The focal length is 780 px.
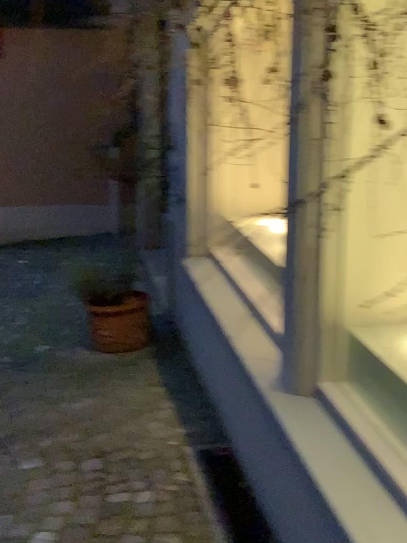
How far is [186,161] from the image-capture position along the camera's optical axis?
3.80 metres

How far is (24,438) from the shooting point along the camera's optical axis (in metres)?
3.32

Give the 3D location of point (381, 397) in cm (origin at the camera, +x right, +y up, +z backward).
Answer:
(45, -32, -200)

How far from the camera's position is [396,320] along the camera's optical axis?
2.34 m

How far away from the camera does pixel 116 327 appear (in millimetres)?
4313

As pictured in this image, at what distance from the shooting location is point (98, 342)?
4340 mm

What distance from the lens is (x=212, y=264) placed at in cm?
355

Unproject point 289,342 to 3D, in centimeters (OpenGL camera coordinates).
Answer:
(26, -21, -233)

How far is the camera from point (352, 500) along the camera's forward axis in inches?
71.5

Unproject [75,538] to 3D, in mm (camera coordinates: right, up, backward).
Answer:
(-400, -831, -2523)

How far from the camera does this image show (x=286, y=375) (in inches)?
93.2

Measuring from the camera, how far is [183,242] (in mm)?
3983
